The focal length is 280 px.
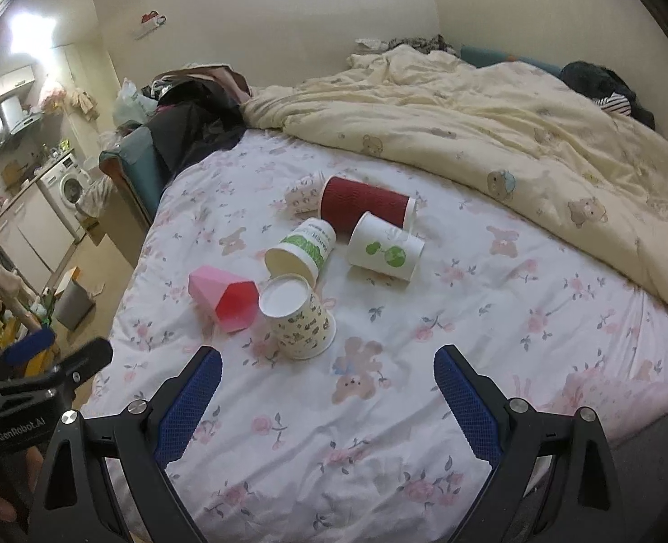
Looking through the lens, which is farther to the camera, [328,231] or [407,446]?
[328,231]

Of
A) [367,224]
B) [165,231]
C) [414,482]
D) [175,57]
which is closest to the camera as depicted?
[414,482]

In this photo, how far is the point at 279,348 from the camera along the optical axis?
0.997 ft

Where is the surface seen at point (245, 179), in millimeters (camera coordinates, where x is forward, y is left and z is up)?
(610, 208, 217)

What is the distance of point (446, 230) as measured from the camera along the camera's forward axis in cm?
37.5

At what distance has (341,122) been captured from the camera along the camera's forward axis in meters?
0.60

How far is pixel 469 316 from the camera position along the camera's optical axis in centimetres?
28.2

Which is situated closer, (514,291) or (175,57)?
(514,291)

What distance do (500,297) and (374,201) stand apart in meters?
0.21

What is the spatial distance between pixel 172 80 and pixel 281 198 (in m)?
1.13

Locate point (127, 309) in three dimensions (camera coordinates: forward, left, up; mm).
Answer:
(356, 332, -62)

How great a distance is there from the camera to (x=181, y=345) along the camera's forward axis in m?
0.32

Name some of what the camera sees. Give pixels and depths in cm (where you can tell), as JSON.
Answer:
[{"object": "bin", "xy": [72, 303]}, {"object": "cream bear-print duvet", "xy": [497, 120], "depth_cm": 51.5}, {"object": "washing machine", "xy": [70, 184]}]

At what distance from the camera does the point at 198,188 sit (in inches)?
23.98

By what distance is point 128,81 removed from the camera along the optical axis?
776 mm

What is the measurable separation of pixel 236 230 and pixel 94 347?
384 mm

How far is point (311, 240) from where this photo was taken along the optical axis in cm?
33.9

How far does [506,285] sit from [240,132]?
100.4 cm
